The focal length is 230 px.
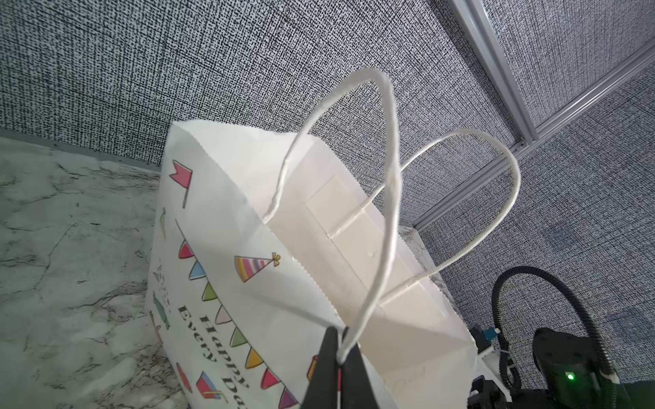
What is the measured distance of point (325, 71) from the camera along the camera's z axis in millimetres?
406

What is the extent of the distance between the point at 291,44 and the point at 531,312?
2.916 feet

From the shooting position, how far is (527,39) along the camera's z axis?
1.527 feet

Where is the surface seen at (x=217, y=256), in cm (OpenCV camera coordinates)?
(-6.4, 2.8, 13.5)

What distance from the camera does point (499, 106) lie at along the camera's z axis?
1.936 feet

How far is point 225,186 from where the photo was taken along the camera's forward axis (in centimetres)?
12.4

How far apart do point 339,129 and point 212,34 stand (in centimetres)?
26.7

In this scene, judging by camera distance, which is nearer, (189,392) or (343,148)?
(189,392)

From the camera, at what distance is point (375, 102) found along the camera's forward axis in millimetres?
481

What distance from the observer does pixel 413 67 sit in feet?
1.471

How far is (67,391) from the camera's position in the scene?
0.212m

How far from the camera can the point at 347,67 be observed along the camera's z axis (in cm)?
41.2

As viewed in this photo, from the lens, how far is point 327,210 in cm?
26.4

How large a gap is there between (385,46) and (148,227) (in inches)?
18.46

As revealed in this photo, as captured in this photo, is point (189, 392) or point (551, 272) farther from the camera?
point (551, 272)

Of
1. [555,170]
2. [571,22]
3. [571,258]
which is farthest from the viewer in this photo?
[555,170]

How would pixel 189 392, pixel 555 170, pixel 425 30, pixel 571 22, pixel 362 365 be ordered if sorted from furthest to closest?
pixel 555 170
pixel 571 22
pixel 425 30
pixel 189 392
pixel 362 365

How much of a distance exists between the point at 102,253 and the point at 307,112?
1.202 feet

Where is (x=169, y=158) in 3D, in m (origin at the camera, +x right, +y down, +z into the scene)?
(-0.096, -0.026, 0.141)

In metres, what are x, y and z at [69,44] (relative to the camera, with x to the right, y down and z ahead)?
(-0.314, -0.182, 0.287)

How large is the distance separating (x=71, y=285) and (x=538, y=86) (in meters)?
0.947

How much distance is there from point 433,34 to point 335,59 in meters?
0.188

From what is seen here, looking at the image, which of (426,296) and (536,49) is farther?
(536,49)
